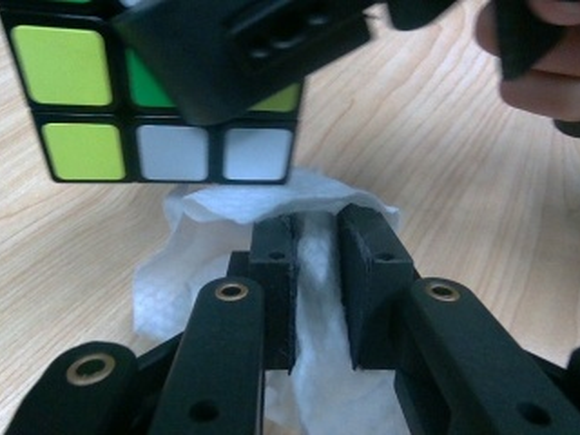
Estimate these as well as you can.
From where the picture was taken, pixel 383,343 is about 8 cm away.
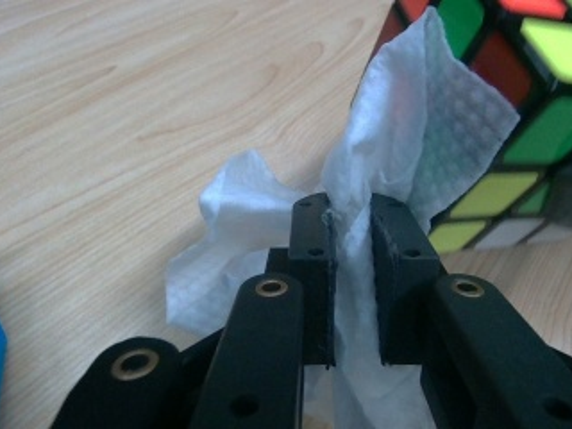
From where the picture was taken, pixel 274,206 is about 12 cm away.
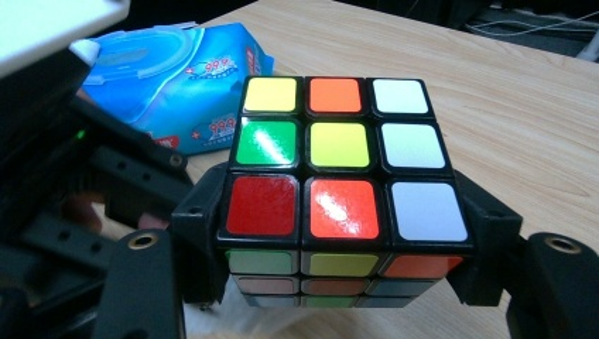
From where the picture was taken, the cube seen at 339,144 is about 7 cm away.
